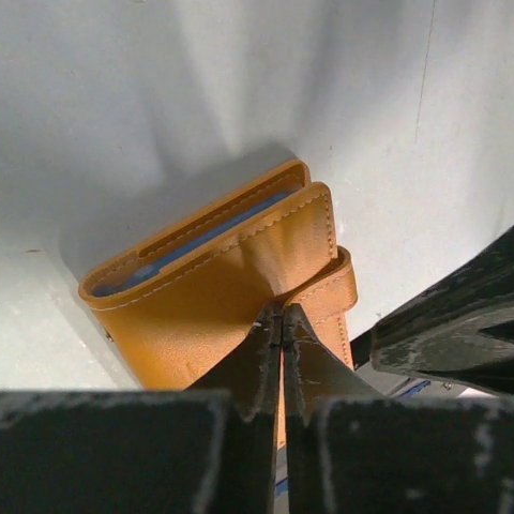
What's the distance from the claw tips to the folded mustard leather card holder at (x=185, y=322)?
Straight-line range from the fingertips to the folded mustard leather card holder at (x=185, y=322): 3.4 centimeters.

